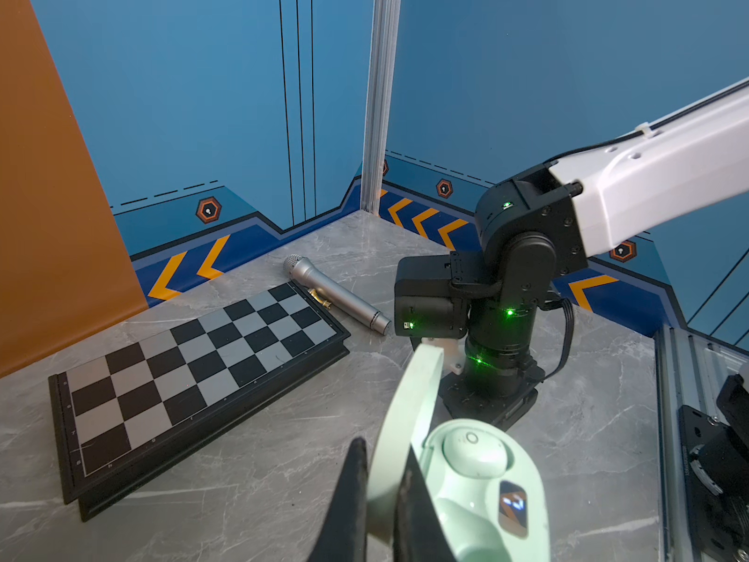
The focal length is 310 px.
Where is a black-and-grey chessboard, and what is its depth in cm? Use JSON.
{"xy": [150, 401], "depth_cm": 35.2}
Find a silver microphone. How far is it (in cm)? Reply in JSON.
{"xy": [303, 272], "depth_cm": 57.0}
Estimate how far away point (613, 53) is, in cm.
52.7
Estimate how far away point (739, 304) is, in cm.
54.9
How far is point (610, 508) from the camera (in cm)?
35.4
